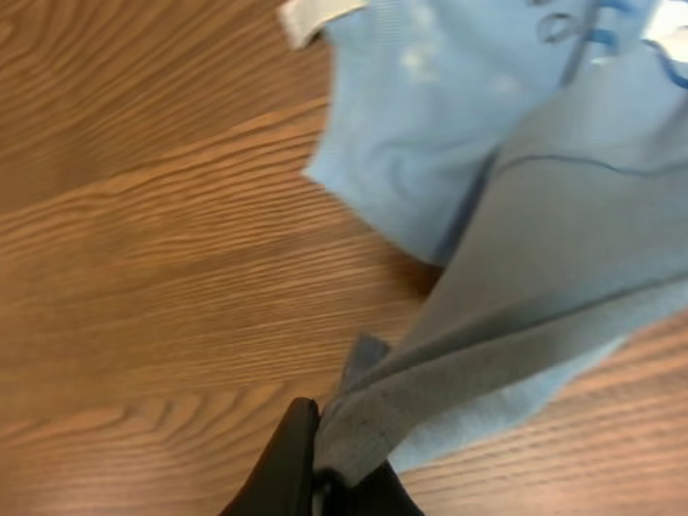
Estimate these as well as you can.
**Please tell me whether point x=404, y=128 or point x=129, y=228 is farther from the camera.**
point x=129, y=228

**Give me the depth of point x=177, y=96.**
28.6cm

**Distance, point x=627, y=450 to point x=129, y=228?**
33.1cm

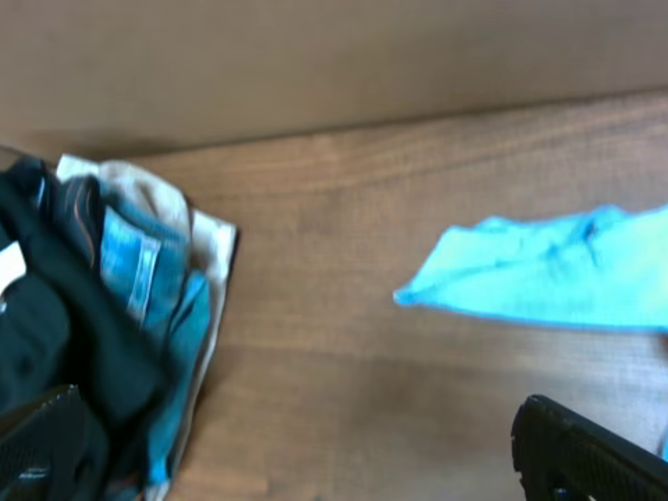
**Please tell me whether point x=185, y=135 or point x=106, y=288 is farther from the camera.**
point x=185, y=135

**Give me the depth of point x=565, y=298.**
24.6cm

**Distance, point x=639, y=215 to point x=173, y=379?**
29.3cm

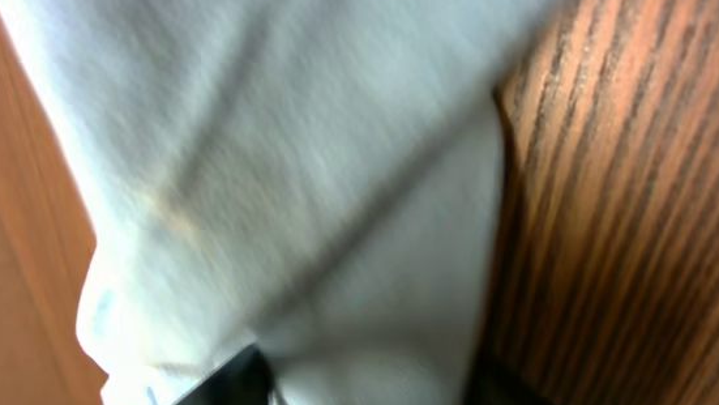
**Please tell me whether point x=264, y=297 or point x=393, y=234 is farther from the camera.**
point x=264, y=297

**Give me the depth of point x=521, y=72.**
7.6cm

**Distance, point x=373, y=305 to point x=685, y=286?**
5.8cm

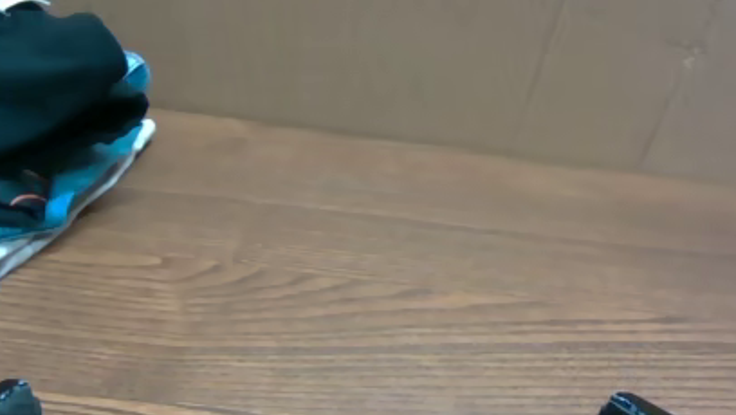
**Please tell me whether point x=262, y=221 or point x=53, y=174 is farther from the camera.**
point x=262, y=221

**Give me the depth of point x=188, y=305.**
35.0cm

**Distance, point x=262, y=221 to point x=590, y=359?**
24.6cm

